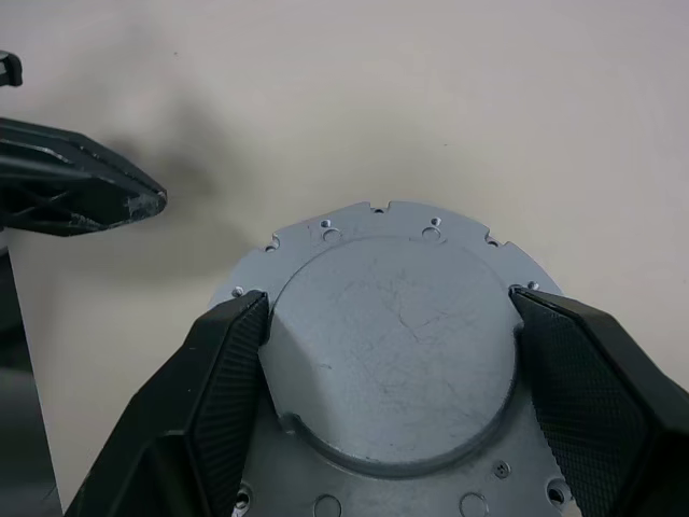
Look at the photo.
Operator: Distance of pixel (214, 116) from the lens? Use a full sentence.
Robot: Seen from the camera, pixel (214, 116) lies at a depth of 198 millimetres.
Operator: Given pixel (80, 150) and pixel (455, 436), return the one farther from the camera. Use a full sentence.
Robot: Of the pair pixel (80, 150) and pixel (455, 436), the one farther out is pixel (80, 150).
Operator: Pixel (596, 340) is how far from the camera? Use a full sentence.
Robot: In this image, the depth of pixel (596, 340) is roughly 68 millimetres.
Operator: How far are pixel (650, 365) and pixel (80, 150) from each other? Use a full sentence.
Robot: Taking depth into account, pixel (650, 365) and pixel (80, 150) are 148 millimetres apart.
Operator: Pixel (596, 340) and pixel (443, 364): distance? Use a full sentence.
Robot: As the crow flies, pixel (596, 340) to pixel (443, 364) is 28 millimetres.
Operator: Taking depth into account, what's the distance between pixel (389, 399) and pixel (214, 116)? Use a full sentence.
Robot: A straight line from pixel (389, 399) to pixel (214, 116) would be 163 millimetres long.
